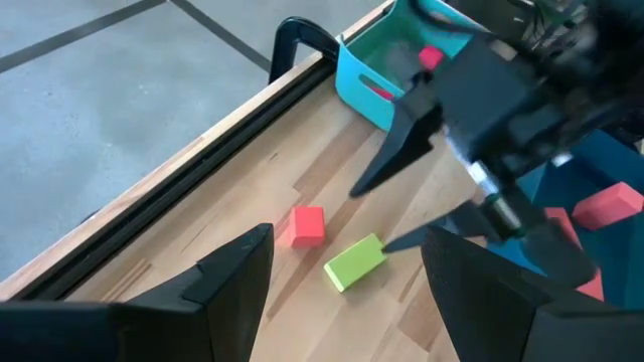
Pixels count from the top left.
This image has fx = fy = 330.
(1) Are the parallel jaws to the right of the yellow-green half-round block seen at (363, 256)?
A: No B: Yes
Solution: A
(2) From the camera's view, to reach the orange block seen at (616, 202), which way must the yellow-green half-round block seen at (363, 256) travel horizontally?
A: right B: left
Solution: A
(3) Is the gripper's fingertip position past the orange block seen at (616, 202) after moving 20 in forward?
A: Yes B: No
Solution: A
